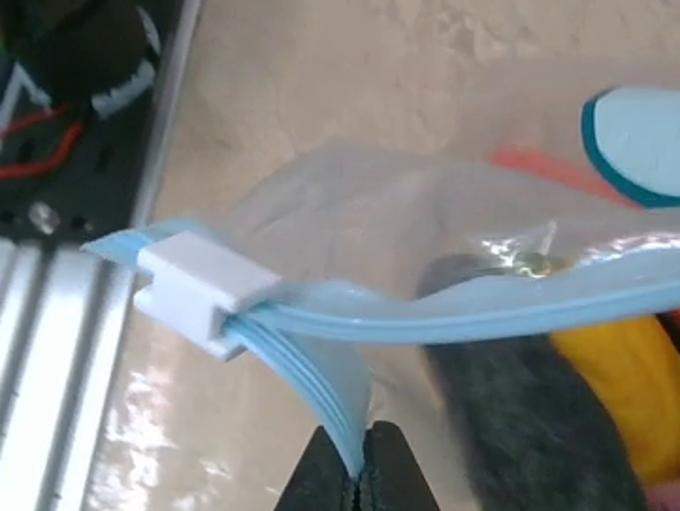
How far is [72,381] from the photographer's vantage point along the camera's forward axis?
1.065ft

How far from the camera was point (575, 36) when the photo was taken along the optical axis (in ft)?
1.23

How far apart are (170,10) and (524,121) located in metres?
0.20

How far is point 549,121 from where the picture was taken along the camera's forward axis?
0.36 meters

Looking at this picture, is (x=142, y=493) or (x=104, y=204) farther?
(x=104, y=204)

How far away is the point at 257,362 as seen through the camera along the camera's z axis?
0.32 m

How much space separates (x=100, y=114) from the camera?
1.178 feet

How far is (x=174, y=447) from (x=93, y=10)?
188 millimetres

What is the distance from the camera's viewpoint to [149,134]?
36.6 centimetres

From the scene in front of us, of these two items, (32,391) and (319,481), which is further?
(32,391)

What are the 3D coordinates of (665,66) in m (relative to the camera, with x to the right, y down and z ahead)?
(0.164, -0.095, 0.365)

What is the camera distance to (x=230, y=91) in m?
0.38

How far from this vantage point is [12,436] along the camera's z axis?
0.32 metres

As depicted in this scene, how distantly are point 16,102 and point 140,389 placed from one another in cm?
16.2

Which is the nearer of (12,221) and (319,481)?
(319,481)

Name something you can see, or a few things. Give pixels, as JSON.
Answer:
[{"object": "white slider", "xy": [204, 291]}, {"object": "zipper", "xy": [507, 298]}, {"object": "food", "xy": [626, 385]}]

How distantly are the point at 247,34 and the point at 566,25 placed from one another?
0.549ft

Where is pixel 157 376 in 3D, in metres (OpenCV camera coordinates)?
(-0.079, 0.052, 0.324)
